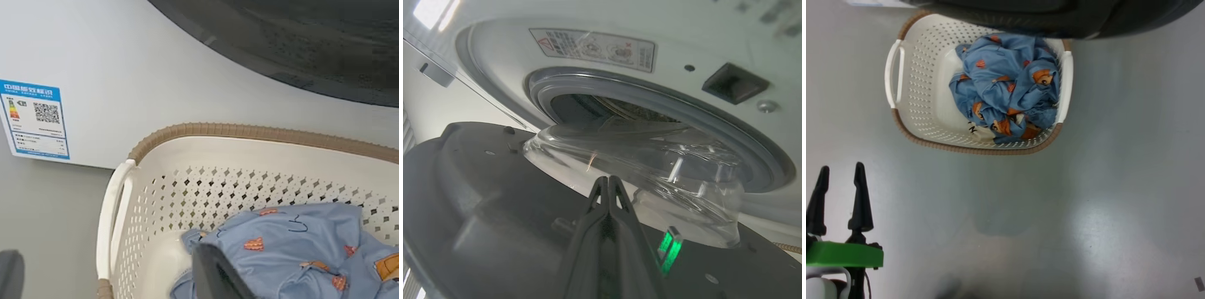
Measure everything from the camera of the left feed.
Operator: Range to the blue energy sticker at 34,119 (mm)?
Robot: 422mm
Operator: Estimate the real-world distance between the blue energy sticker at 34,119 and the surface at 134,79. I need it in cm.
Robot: 12.1cm
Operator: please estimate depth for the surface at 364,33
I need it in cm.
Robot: 30.3cm
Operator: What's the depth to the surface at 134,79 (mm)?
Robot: 381mm
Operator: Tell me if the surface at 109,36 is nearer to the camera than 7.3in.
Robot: no
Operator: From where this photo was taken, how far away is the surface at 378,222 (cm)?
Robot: 42.4cm
